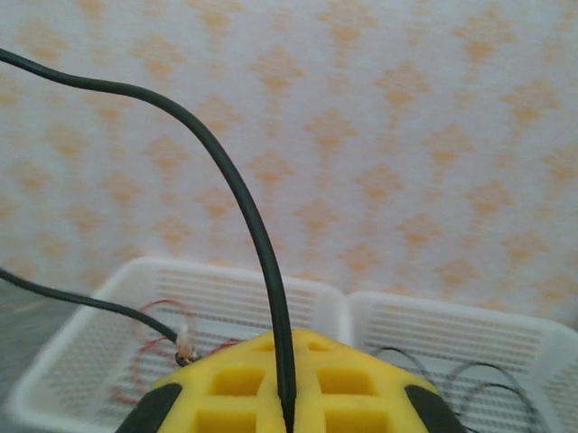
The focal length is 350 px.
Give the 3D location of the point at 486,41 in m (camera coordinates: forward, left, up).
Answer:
(0.365, -0.202, 0.179)

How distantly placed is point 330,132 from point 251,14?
15.7 centimetres

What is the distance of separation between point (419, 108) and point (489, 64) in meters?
0.08

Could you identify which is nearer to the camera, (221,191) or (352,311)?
(221,191)

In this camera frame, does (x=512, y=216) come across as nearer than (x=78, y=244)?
Yes

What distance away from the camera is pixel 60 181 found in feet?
1.69

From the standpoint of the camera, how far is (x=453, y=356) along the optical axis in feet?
1.84

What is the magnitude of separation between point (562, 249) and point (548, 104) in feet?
0.68

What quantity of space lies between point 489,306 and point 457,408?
0.512 feet

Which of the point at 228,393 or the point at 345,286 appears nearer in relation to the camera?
the point at 228,393

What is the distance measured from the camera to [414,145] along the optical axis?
16.90 inches

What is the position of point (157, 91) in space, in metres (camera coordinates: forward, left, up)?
(0.433, 0.167, 0.151)

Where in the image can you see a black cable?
(262,244)

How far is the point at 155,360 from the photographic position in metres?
0.51

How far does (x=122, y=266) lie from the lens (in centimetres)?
53.8

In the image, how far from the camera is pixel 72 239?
0.57m

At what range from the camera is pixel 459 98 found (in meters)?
0.40

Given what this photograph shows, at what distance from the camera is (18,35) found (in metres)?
0.42
